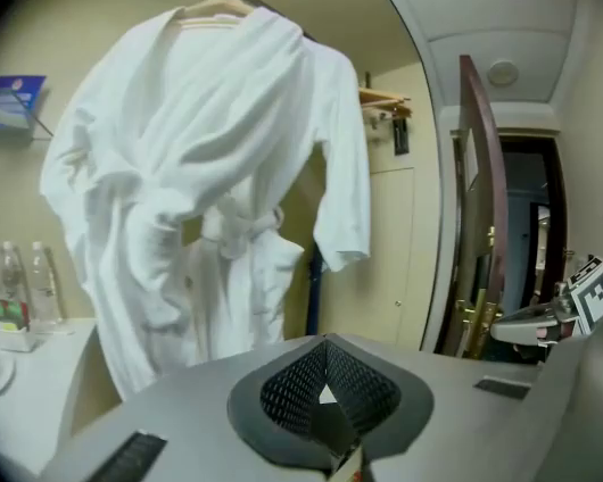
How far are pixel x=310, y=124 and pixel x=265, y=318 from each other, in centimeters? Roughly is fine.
41 centimeters
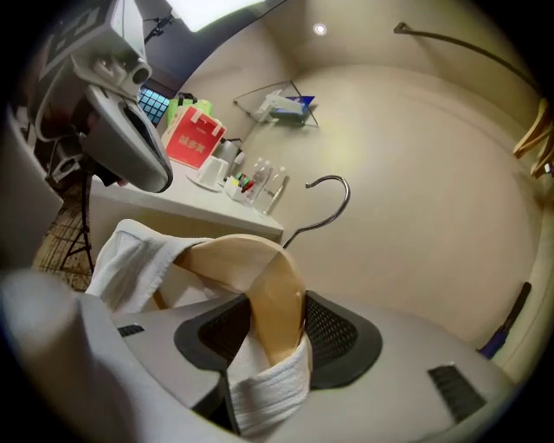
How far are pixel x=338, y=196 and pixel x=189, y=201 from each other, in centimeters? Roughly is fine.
44 centimeters
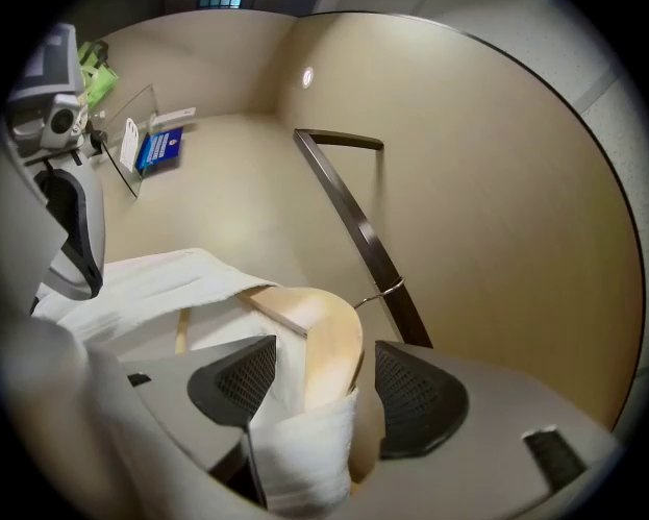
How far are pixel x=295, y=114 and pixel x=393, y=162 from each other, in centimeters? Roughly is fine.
58 centimeters
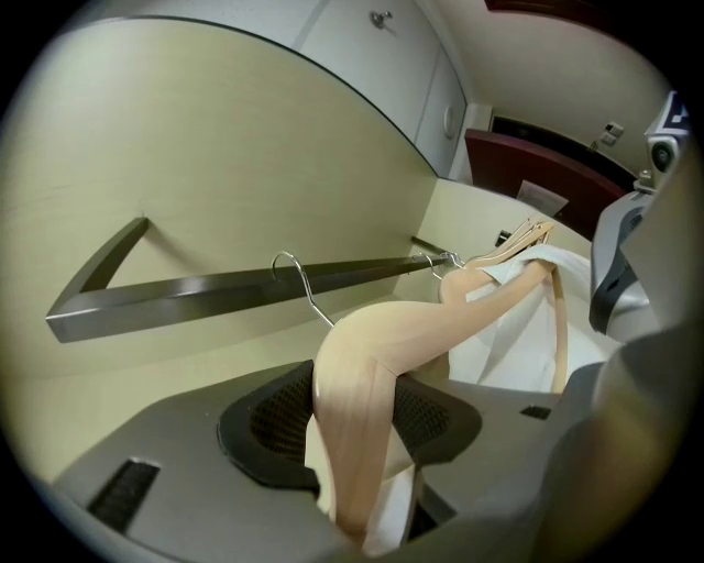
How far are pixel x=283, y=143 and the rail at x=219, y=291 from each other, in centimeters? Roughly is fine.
26 centimeters
